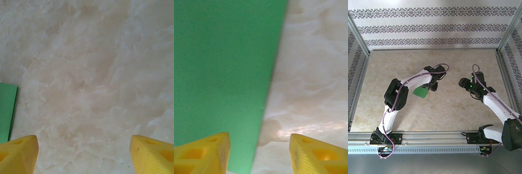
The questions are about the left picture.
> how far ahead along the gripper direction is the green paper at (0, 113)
20.4 cm
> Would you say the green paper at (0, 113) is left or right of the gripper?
left
